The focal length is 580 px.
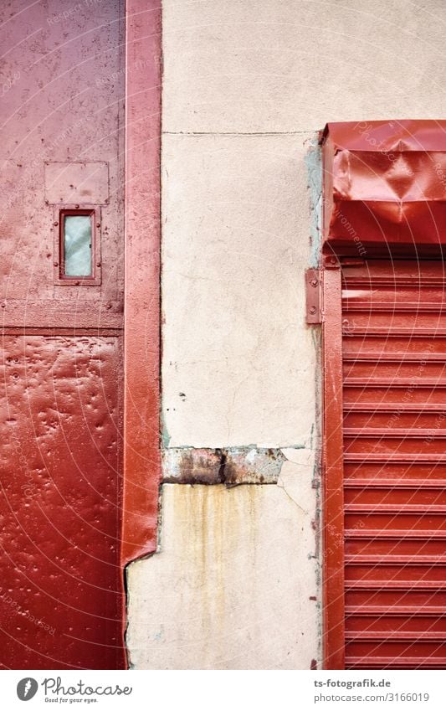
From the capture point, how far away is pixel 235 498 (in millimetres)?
2867

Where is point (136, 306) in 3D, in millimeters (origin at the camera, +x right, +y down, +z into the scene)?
(-430, -247, 2875)

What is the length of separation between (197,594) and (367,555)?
87cm

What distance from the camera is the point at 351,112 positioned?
294 cm

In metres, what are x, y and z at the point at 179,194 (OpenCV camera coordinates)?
(-0.22, -0.81, 2.91)

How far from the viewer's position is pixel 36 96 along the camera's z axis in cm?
329

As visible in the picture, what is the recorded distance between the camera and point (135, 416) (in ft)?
9.32

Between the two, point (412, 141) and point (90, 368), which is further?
point (90, 368)

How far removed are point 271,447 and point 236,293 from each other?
0.79 metres

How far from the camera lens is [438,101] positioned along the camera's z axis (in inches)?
117

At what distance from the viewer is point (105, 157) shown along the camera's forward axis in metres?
3.28

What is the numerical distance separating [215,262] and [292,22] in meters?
1.30

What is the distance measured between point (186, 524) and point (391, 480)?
105 cm

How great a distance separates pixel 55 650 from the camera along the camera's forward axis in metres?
3.18

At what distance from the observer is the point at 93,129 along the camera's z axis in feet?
10.8

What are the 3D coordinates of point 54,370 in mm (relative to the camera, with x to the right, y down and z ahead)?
(-941, 84, 3221)

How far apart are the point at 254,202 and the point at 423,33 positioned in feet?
4.07

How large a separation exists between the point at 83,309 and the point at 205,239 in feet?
2.73

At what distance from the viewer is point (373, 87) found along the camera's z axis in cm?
295

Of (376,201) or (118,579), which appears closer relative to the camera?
(376,201)
